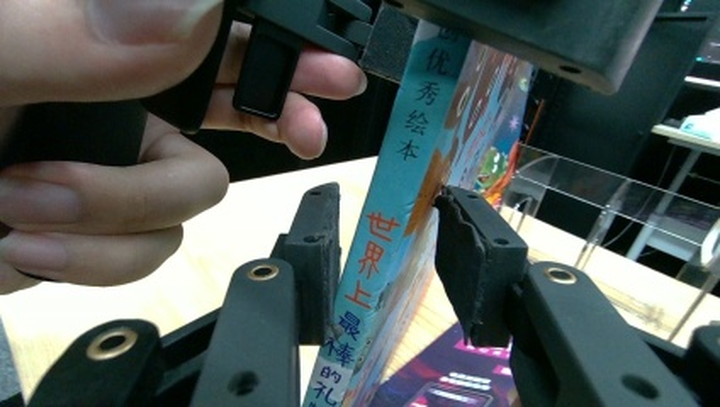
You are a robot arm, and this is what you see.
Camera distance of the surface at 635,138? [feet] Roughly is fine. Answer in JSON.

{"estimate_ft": 5}

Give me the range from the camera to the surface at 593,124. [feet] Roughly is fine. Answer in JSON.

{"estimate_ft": 5}

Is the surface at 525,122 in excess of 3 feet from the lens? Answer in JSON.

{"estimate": true}

